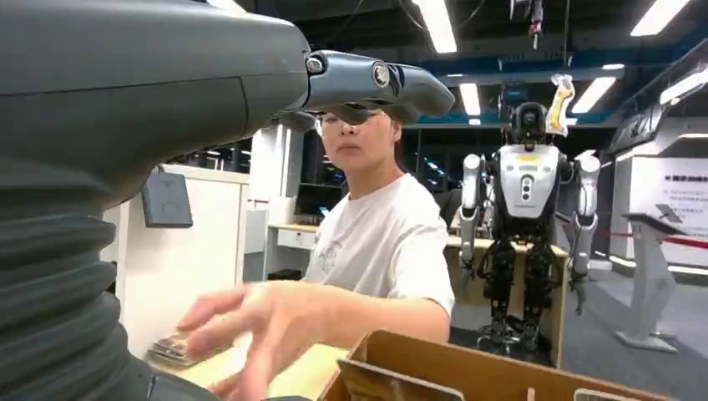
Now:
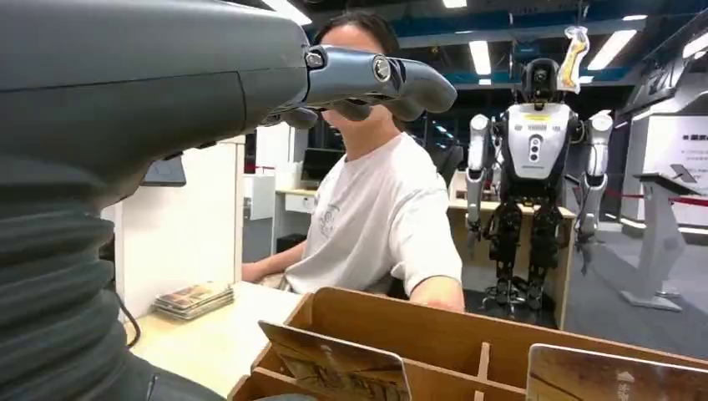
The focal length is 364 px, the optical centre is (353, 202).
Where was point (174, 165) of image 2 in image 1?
[182, 207]
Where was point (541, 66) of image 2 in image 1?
[530, 110]
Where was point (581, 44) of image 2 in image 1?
[567, 91]
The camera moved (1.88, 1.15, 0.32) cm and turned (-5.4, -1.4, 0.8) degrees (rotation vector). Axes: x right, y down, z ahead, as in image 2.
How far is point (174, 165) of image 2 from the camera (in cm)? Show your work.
In image 1: (182, 207)
Lens distortion: small
With the camera's turn undone = (182, 207) rotated by (5.4, 1.4, -0.8) degrees = (192, 175)
Shift in x = 192 − 174 = 18 px
Pixels from centre = 192 − 353 = -161 px
Depth = (focal length × move right − pixels from centre × move ahead) / shift = (364 × 1.88 − (-161) × 0.32) / 18 = (684.32 − (-51.52)) / 18 = 735.84 / 18 = 40.9 cm
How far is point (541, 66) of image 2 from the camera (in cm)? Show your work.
In image 1: (530, 110)
Lens distortion: small
With the camera's turn undone = (530, 110) rotated by (5.4, 1.4, -0.8) degrees = (545, 68)
Shift in x = 545 − 541 = 4 px, too small to triangulate
Estimated depth ≈ 173.2 cm
